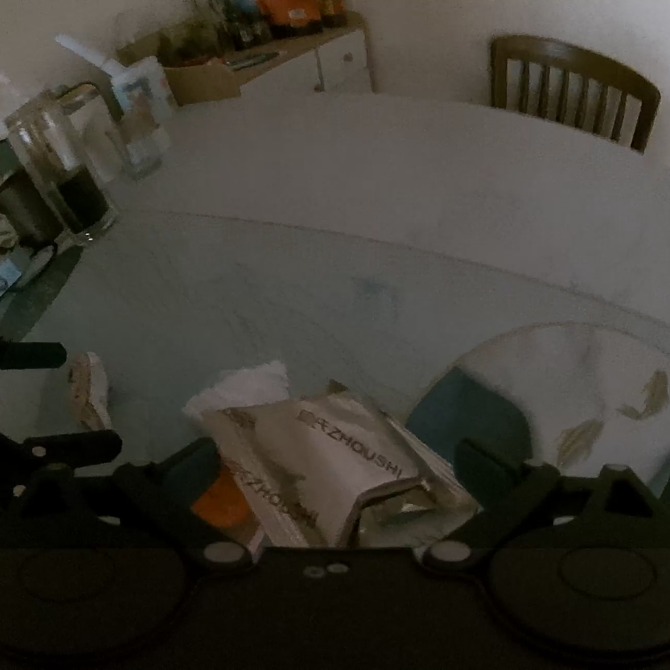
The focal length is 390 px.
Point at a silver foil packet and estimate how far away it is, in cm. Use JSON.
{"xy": [341, 464], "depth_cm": 13.4}
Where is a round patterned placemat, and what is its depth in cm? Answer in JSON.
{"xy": [604, 391], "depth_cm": 18.3}
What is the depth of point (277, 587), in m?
0.049
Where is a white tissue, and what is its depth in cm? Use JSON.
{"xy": [243, 387], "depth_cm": 19.5}
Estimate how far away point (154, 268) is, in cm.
29.7
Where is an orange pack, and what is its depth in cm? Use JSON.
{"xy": [221, 503], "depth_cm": 15.4}
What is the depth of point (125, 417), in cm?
21.8
